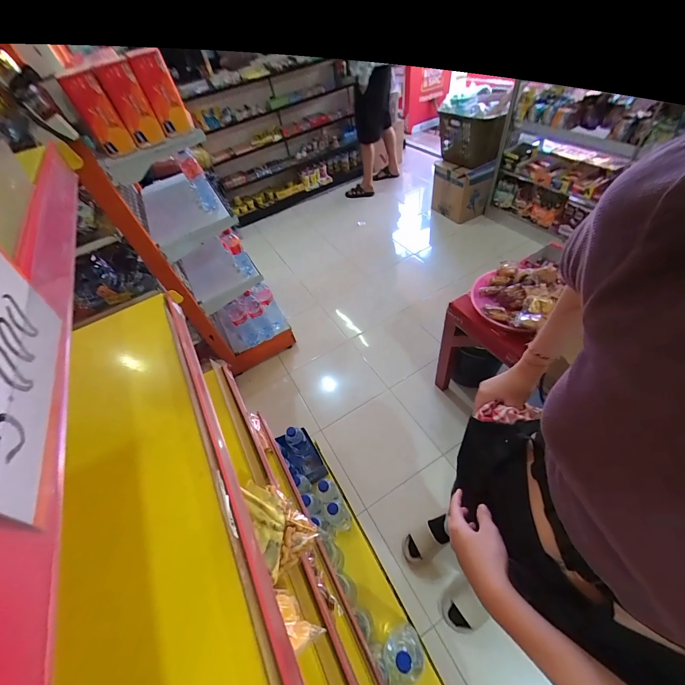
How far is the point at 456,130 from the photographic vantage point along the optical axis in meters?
2.09

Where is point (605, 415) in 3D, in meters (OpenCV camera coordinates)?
(0.177, 0.049, 0.205)

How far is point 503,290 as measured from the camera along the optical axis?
1062mm

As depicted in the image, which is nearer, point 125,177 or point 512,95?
point 125,177

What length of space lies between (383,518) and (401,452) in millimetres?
286

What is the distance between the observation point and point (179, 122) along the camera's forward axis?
3.323 feet

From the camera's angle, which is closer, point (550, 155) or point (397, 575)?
point (397, 575)

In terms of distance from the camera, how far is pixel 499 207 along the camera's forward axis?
217.2 centimetres

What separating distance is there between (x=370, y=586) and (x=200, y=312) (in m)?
1.29

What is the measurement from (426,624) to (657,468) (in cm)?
120.3

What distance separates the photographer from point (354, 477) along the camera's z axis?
1.35 metres

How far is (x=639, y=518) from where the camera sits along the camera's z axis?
187mm

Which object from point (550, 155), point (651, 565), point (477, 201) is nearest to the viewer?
point (651, 565)

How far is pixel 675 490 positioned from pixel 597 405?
5.6cm

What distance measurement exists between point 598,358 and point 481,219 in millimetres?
2467

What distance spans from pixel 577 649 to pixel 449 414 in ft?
4.00

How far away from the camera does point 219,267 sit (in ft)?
4.94

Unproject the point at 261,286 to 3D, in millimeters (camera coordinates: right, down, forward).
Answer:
(-443, -304, 1666)

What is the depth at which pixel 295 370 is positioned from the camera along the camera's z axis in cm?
186.3

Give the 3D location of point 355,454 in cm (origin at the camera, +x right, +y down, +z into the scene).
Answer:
(6.2, 51.8, 141.3)

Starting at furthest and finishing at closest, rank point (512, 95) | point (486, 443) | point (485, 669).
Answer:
point (512, 95) → point (485, 669) → point (486, 443)

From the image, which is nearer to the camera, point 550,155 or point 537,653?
point 537,653

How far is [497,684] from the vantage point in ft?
3.11
